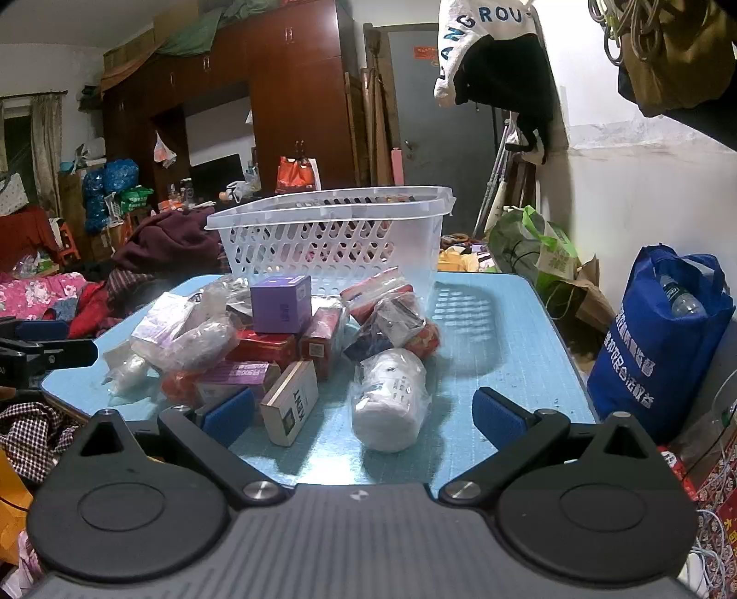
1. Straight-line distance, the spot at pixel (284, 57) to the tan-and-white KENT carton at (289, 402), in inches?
109.1 inches.
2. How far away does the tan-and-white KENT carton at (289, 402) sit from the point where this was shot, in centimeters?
21.9 centimeters.
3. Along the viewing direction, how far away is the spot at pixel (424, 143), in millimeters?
2484 millimeters.
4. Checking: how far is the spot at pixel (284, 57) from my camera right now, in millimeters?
2064 millimeters.
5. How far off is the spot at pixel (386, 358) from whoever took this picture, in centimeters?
23.5 centimeters.
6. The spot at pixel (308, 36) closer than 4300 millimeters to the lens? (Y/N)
Y.
